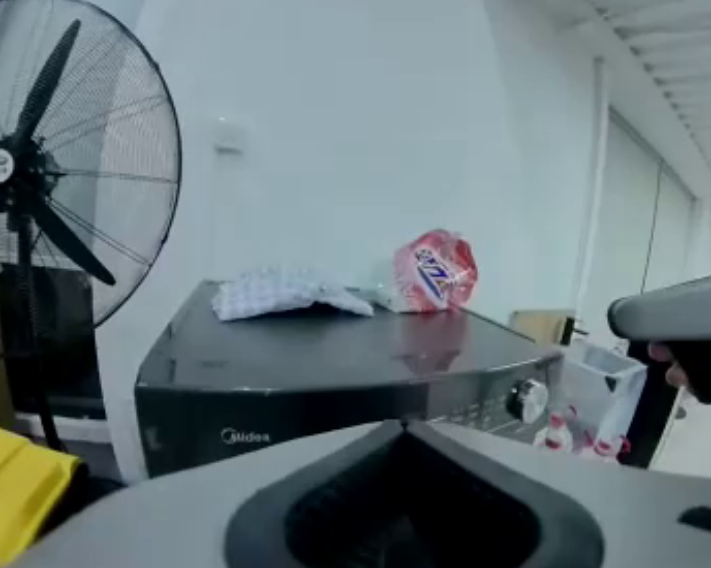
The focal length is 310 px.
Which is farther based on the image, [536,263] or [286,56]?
[536,263]

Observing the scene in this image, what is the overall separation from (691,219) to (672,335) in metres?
5.50

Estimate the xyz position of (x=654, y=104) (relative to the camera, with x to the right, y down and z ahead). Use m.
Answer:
(2.535, -1.569, 1.717)

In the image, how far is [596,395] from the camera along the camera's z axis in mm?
1177

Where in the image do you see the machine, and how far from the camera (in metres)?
(329,362), 0.370 metres

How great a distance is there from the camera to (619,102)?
172.7cm

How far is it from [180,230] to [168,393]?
2.553 ft

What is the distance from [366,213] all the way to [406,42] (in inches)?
28.04

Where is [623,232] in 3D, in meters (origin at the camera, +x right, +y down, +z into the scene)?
(2.278, -0.433, 2.073)

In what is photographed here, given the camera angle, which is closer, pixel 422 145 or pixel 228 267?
pixel 228 267

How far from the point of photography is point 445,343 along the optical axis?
0.47m

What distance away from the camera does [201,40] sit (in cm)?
79.4

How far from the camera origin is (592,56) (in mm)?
1429

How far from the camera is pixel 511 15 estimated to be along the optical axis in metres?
1.14

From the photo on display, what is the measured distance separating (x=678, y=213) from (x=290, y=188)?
465.5cm

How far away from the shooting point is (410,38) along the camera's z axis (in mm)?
1017

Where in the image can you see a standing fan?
(19, 188)

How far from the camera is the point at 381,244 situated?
1153mm

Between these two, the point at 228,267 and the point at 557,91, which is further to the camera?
the point at 557,91
